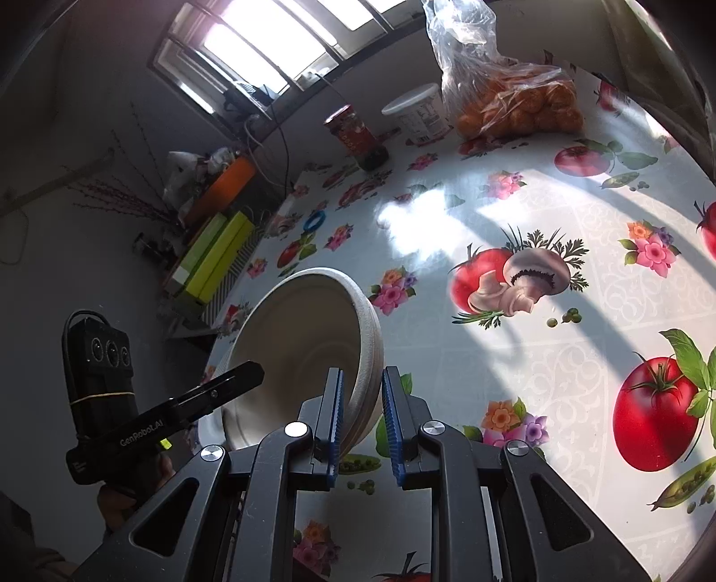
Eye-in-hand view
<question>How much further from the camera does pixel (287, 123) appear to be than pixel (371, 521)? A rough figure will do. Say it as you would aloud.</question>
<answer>Four hundred sixty-five millimetres.</answer>
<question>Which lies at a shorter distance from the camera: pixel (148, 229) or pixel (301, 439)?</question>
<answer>Pixel (301, 439).</answer>
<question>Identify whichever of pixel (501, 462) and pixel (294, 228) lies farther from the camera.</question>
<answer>Pixel (294, 228).</answer>
